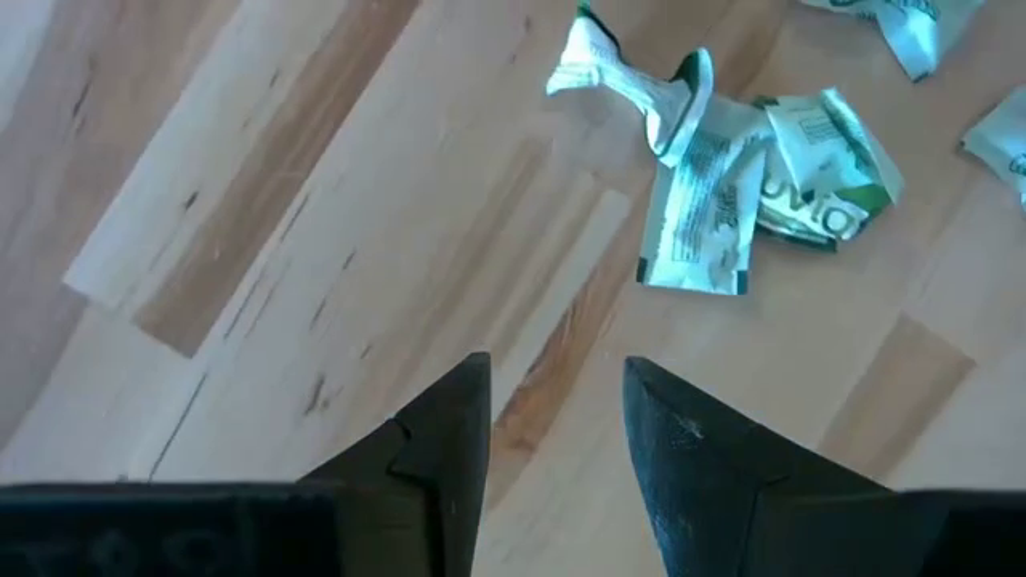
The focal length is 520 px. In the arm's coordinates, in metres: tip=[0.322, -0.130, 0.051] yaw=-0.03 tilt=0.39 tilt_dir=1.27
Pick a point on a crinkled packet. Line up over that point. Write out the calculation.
Crinkled packet: pixel (831, 181)
Spot straight below the gripper: (532, 360)
Error right in the image ≈ 0.088 m
Error up in the image ≈ 0.053 m
Image right, in the arm's axes = (cos(yaw), sin(yaw)) = (cos(-0.03), sin(-0.03)) = (1.000, -0.030)
Image up, in the arm's axes = (-sin(yaw), cos(yaw)) = (0.030, 1.000)
Move = error right · image right + error up · image up = 0.088 · (1.000, -0.030) + 0.053 · (0.030, 1.000) = (0.090, 0.050) m
Target = tip + move = (0.322, -0.130) + (0.090, 0.050) = (0.412, -0.080) m
Length of the move = √(0.090² + 0.050²) = 0.103 m
Lined up to begin with (within 0.02 m)? 0.103 ≥ 0.02, so no
